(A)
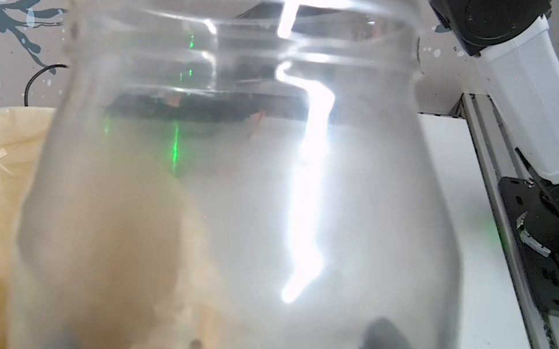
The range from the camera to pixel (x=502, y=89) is 360 mm.
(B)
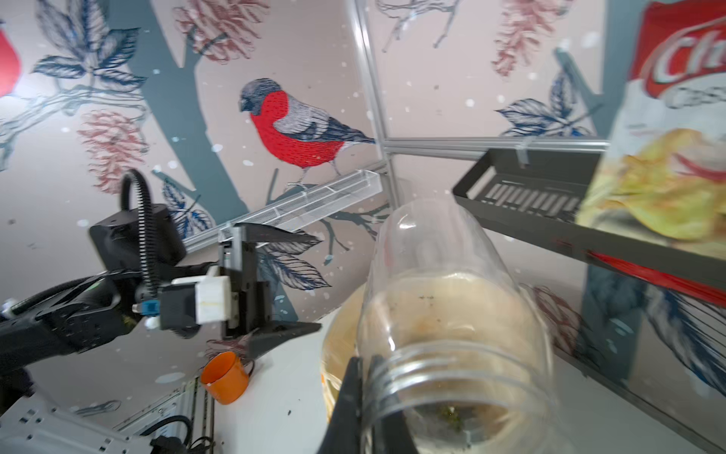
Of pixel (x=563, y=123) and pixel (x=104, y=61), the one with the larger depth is pixel (x=104, y=61).
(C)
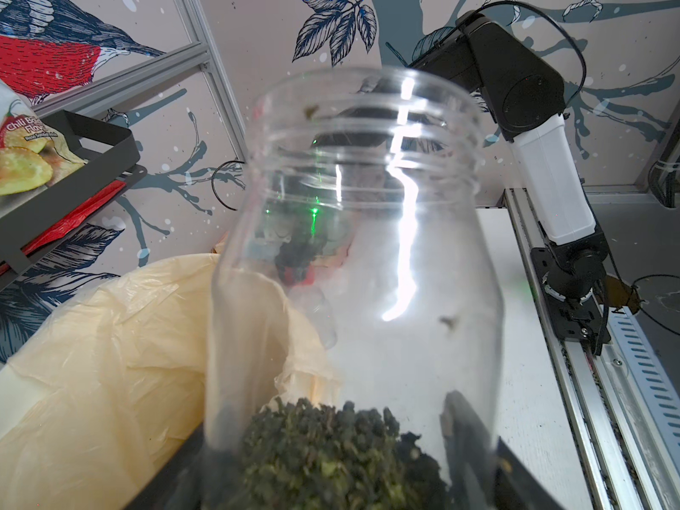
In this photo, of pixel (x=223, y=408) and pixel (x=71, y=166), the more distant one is pixel (x=71, y=166).
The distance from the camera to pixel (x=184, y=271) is 302 mm.
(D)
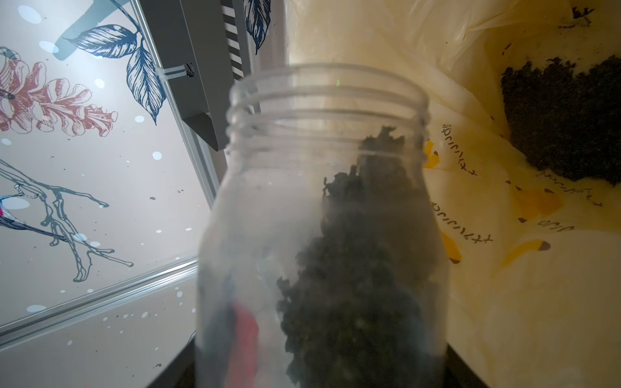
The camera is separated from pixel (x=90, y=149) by 365 mm.
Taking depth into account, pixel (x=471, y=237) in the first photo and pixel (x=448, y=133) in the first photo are 211 mm apart.
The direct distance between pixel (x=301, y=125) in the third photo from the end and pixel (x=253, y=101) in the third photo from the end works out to 130 mm.
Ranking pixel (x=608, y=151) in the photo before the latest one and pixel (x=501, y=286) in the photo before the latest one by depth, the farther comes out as pixel (x=608, y=151) in the photo before the latest one.
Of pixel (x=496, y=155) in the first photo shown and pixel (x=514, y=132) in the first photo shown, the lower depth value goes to pixel (x=514, y=132) in the first photo shown.
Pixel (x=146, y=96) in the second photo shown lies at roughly 556 mm from the camera.
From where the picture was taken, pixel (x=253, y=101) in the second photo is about 652 mm away.
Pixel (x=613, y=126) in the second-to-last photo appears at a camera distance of 634 mm.
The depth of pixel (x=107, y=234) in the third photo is 523 mm.
